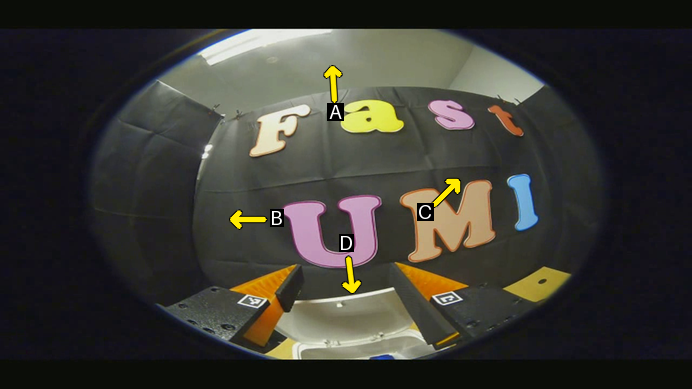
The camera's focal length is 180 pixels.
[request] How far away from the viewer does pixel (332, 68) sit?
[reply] 1.22m
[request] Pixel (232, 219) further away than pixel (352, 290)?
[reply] yes
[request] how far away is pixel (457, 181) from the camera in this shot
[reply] 0.47m
